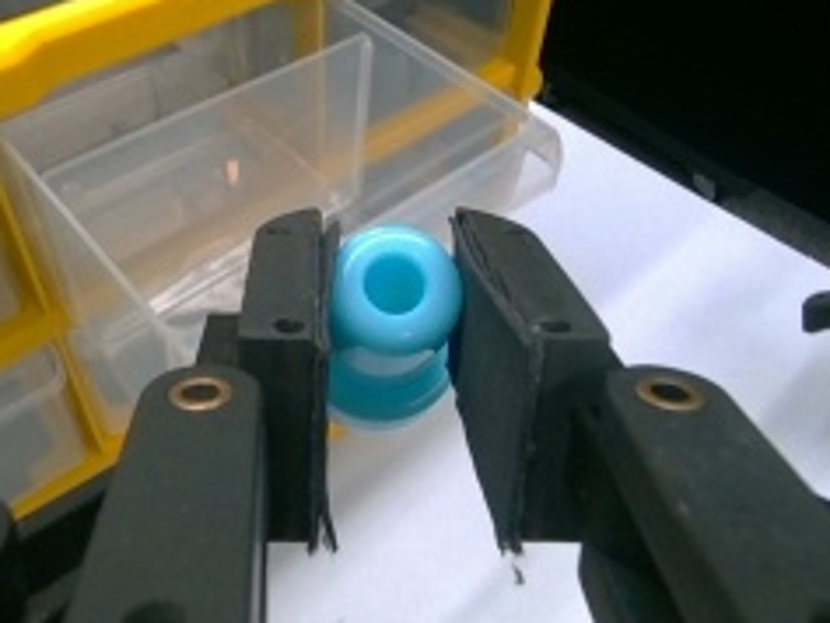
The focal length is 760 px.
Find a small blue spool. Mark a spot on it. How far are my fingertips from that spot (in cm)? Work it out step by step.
Where the fingertips would meet: pixel (373, 281), depth ≈ 11.4 cm
Small blue spool: pixel (397, 288), depth ≈ 10.1 cm
Forward = object depth - fingertip depth = 10.1 - 11.4 = -1.3 cm
Right of the fingertips ≈ 0.2 cm
Down from the fingertips ≈ 0.0 cm
Straight-line distance = √(forward² + right² + down²) = √((-1.3)² + 0.2² + 0.0²) = 1.3 cm
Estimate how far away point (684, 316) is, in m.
0.523
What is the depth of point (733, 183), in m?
1.369
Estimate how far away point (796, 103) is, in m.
1.211
